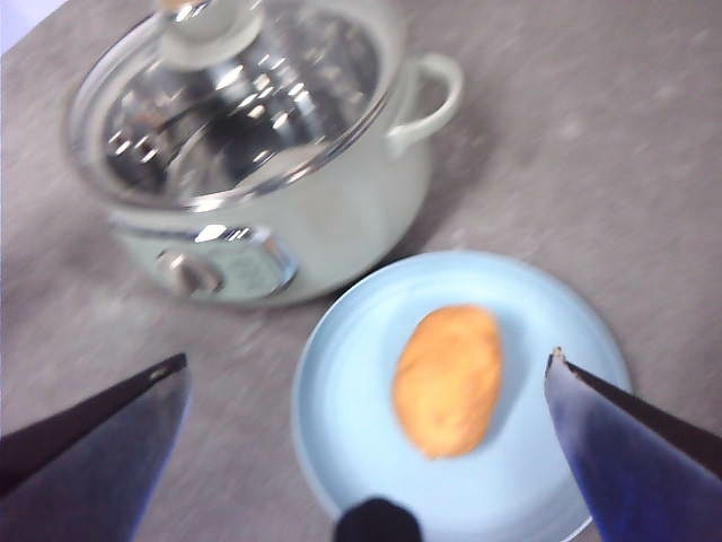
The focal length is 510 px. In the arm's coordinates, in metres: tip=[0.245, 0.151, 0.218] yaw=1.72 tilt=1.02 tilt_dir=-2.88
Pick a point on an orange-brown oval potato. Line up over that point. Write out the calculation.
Orange-brown oval potato: pixel (447, 383)
Spot straight below the gripper: (427, 523)
Gap right in the picture ≈ 0.019 m
Gap up in the picture ≈ 0.058 m
Picture right, in the arm's axes = (cos(yaw), sin(yaw)) = (cos(1.72), sin(1.72)) = (-0.149, 0.989)
Picture up, in the arm's axes = (-sin(yaw), cos(yaw)) = (-0.989, -0.149)
Move = gap right · picture right + gap up · picture up = 0.019 · (-0.149, 0.989) + 0.058 · (-0.989, -0.149) = (-0.060, 0.010) m
Target = tip + move = (0.245, 0.151) + (-0.060, 0.010) = (0.185, 0.161) m
Length of the move = √((-0.060)² + 0.010²) = 0.061 m
Lined up already (within 0.02 m)? 0.061 ≥ 0.02, so no
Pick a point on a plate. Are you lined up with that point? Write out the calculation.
Plate: pixel (465, 508)
Spot straight below the gripper: (427, 523)
Gap right in the picture ≈ 0.022 m
Gap up in the picture ≈ 0.007 m
Picture right, in the arm's axes = (cos(yaw), sin(yaw)) = (cos(1.72), sin(1.72)) = (-0.149, 0.989)
Picture up, in the arm's axes = (-sin(yaw), cos(yaw)) = (-0.989, -0.149)
Move = gap right · picture right + gap up · picture up = 0.022 · (-0.149, 0.989) + 0.007 · (-0.989, -0.149) = (-0.010, 0.021) m
Target = tip + move = (0.245, 0.151) + (-0.010, 0.021) = (0.235, 0.172) m
Length of the move = √((-0.010)² + 0.021²) = 0.023 m
Lined up (within 0.02 m)? 0.023 ≥ 0.02, so no
